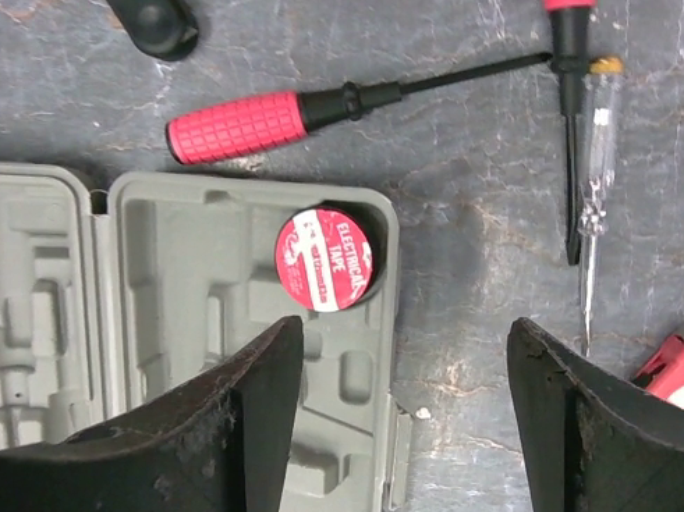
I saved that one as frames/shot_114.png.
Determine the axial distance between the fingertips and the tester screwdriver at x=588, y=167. roughly 104 mm
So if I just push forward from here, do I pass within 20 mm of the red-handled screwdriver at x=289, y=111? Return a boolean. false
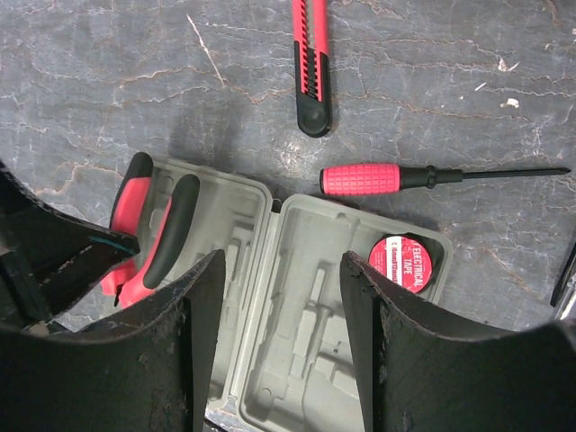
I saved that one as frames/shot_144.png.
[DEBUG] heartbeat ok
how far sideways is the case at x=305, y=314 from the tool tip right: 18 mm
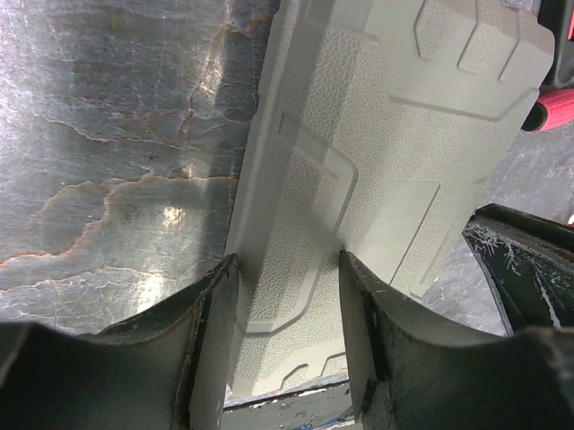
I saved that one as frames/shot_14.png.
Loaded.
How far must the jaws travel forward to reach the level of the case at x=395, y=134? roughly 20 mm
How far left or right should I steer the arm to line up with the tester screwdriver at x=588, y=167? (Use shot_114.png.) right: 82 mm
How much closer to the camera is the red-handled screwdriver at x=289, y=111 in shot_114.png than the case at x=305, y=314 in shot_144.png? 69 mm
